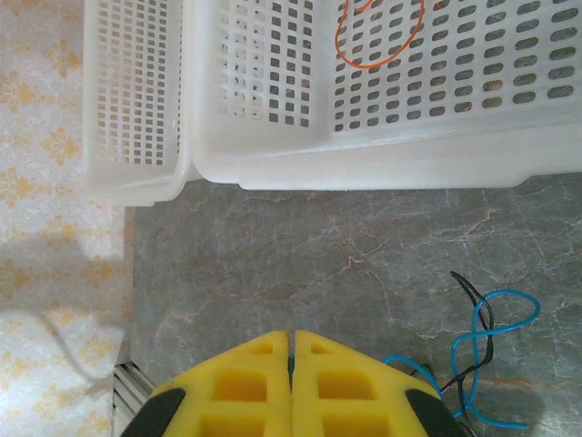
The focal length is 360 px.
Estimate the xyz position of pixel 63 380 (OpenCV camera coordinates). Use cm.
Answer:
(-39.4, 27.9, 59.9)

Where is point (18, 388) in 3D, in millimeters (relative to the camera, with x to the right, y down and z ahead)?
(-435, 272, 557)

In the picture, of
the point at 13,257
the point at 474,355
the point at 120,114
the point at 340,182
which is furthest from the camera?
the point at 13,257

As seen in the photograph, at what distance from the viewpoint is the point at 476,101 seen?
206 mm

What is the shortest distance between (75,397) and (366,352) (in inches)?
23.49

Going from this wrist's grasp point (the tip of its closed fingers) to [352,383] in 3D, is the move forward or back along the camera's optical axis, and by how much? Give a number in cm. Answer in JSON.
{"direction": "back", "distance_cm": 2.2}

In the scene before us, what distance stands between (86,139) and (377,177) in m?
0.41

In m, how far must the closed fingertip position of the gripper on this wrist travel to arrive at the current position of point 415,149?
0.08

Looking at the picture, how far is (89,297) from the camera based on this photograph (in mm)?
621

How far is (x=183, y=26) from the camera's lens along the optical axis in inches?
9.89

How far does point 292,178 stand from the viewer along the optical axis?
17.4 centimetres

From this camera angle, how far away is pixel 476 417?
0.693 ft

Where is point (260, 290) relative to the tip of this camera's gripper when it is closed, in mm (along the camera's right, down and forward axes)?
(-34, 40, 262)

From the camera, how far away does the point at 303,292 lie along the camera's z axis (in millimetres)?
313

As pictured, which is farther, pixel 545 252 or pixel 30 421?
pixel 30 421

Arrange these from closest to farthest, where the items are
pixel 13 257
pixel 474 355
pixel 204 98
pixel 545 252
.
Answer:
pixel 545 252 < pixel 474 355 < pixel 204 98 < pixel 13 257

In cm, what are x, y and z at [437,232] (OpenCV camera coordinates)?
(9.2, 1.1, 22.9)

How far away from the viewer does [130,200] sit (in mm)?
329

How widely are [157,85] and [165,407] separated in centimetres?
48.7

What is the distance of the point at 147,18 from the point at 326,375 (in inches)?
20.64

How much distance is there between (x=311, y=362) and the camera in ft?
0.24

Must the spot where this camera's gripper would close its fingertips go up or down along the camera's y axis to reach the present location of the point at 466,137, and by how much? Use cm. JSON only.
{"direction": "up", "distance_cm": 6.2}

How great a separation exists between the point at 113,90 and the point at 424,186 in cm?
44.2

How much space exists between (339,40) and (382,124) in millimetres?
83

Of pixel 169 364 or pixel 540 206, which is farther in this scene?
pixel 169 364

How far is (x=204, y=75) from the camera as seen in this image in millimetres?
241

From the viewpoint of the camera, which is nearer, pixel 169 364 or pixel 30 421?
pixel 169 364
